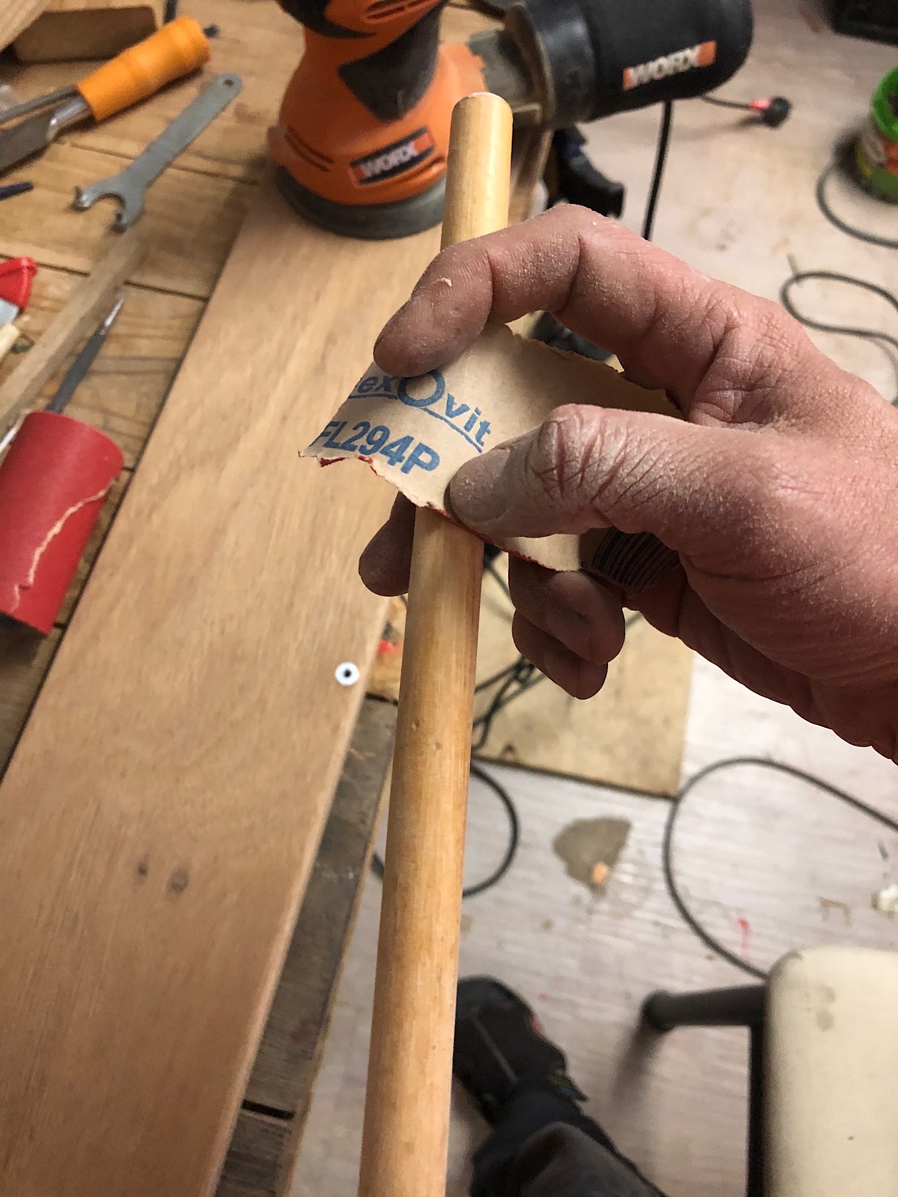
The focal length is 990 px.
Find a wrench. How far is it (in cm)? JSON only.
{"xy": [159, 153], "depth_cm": 69.0}
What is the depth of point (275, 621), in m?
0.575
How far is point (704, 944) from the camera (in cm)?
92.8
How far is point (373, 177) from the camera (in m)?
0.646
